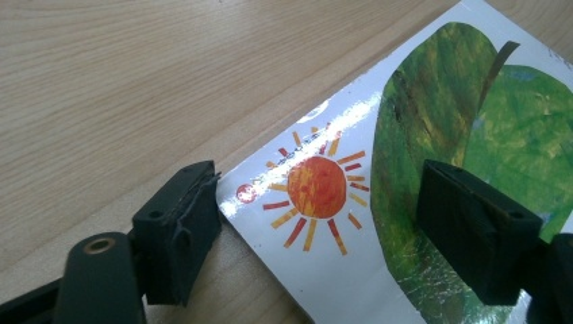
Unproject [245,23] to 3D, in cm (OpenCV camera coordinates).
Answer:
(-2.1, -7.1, 15.1)

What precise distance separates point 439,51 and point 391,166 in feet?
0.242

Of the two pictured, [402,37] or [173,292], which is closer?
[173,292]

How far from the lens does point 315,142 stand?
0.397 feet

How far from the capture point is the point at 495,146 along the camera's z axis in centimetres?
13.4

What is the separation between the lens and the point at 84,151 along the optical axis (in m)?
0.111

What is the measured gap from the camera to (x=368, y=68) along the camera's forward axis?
152 millimetres

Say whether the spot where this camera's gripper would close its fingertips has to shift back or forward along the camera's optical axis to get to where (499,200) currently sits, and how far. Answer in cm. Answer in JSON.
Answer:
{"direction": "back", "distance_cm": 4.3}

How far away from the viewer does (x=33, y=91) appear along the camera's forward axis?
0.117 meters

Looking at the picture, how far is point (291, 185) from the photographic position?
0.113 metres

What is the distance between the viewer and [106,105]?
12.0 centimetres

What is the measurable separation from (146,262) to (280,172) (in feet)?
0.199

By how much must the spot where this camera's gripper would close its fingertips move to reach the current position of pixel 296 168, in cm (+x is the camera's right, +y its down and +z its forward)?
(-0.6, -0.4, 0.3)

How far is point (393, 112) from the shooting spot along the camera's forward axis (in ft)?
0.429

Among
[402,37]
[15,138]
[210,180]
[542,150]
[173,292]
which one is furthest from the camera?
[402,37]

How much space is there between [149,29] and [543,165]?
195 mm

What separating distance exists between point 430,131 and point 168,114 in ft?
0.378

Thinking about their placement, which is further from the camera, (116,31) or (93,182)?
(116,31)

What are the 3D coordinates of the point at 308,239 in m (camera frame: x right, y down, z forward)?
(0.009, 0.029, 0.107)

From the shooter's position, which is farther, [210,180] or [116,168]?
[116,168]

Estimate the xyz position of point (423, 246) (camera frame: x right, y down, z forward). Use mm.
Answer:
(46, 28, 96)

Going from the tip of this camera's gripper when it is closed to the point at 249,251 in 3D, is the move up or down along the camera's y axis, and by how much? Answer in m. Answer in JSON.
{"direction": "down", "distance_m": 0.026}

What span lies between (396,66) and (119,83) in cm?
12.7

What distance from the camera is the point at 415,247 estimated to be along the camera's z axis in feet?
0.324

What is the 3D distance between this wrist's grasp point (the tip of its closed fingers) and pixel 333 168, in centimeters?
1.1

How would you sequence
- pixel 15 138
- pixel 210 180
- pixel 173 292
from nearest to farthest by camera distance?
pixel 173 292 < pixel 210 180 < pixel 15 138

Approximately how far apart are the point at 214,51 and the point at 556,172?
0.549 feet
